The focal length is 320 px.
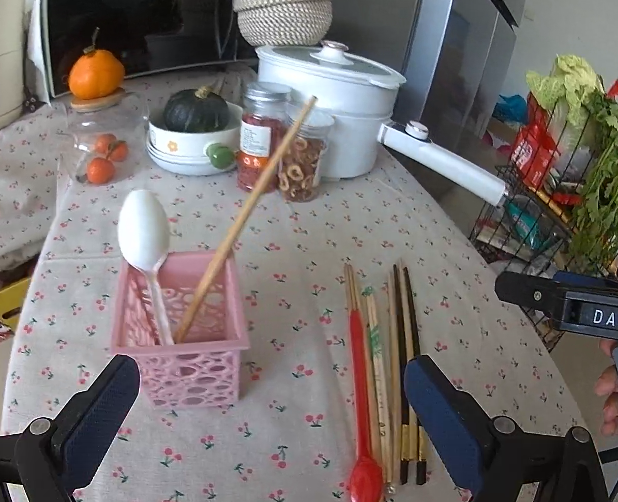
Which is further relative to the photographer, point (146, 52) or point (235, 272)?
point (146, 52)

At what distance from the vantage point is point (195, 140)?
379mm

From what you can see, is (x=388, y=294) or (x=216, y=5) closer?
(x=388, y=294)

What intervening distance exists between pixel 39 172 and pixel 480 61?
1.136 metres

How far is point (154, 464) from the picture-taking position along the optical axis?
16.9cm

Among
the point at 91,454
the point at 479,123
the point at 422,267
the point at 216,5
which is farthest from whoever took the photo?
the point at 479,123

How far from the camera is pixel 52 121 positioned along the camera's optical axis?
0.388 metres

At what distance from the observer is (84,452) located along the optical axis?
54 millimetres

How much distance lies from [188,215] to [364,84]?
281 millimetres

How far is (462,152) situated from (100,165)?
1188 millimetres

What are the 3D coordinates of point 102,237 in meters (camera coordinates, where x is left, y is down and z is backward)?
(0.238, -0.019, -0.312)

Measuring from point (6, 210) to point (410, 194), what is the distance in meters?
0.728

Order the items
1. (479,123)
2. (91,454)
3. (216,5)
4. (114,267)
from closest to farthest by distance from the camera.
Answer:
(91,454) < (114,267) < (216,5) < (479,123)

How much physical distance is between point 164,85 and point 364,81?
0.410 m

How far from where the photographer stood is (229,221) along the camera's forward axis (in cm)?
37.8

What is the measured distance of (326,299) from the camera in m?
0.320

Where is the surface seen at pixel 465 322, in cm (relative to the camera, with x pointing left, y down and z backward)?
(-18.3, 8.0, -32.9)

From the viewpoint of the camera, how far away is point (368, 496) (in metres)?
0.165

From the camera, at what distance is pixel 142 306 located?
0.195 meters

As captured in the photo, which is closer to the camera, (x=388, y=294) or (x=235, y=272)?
(x=235, y=272)

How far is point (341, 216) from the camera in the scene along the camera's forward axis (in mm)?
427

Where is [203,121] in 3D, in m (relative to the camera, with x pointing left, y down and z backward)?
(0.142, -0.183, -0.399)

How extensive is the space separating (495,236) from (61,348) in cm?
68.6
